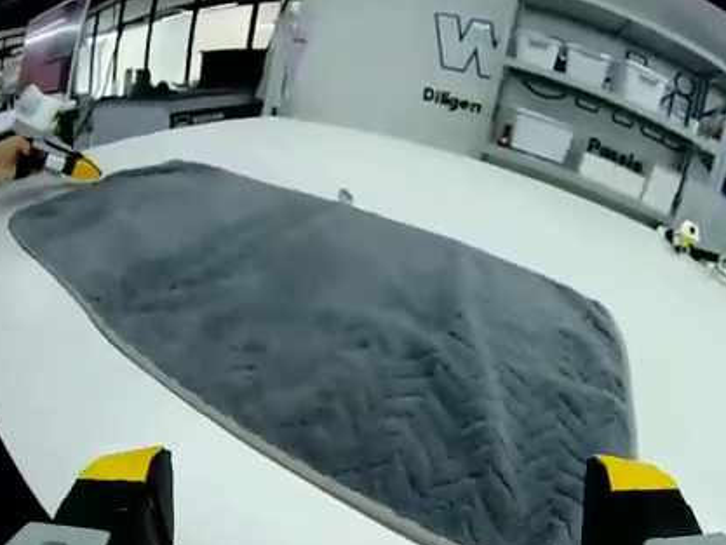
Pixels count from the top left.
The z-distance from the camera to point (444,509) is 15 cm.
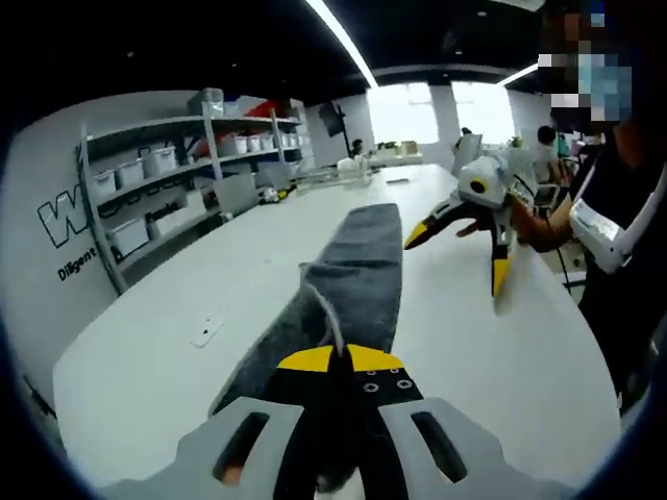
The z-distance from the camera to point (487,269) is 32 cm.
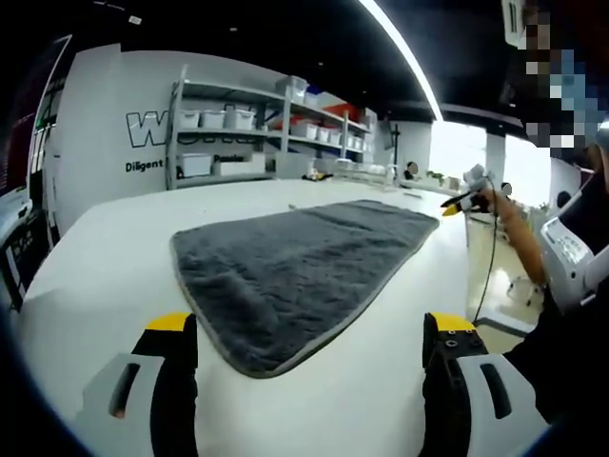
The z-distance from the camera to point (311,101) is 286 cm.
